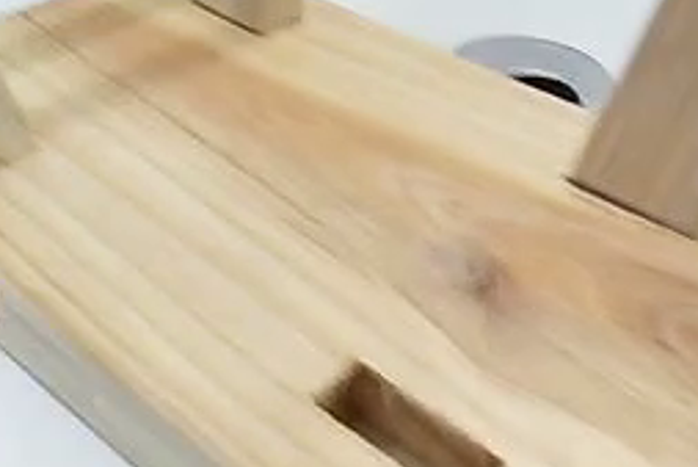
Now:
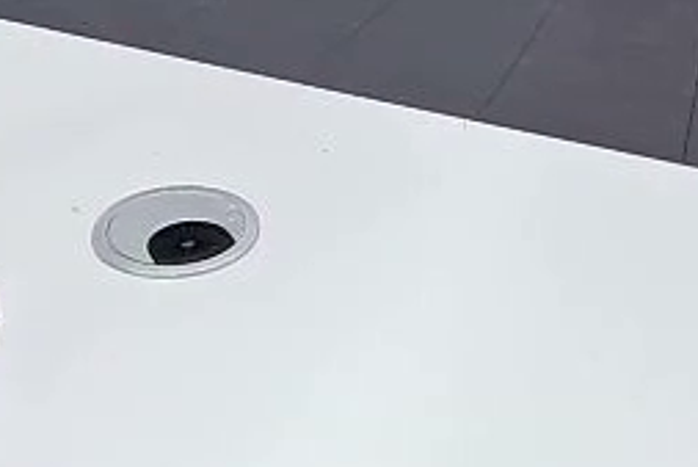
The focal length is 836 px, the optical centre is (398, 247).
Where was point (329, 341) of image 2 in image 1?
hidden
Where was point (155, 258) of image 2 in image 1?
hidden
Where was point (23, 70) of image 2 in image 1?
out of view
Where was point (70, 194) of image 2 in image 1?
[417, 25]
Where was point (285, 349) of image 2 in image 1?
hidden
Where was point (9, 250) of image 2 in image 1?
hidden
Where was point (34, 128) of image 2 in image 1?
out of view
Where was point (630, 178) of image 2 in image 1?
out of view
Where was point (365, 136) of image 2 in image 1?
out of view
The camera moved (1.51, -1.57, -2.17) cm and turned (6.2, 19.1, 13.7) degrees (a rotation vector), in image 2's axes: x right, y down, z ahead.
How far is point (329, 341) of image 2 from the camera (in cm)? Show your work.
Match in image 1: hidden, so can't triangulate
Depth by eye ≈ 25.5 cm
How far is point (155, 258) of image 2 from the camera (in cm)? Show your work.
Match in image 1: hidden, so can't triangulate
Depth by eye ≈ 28.5 cm
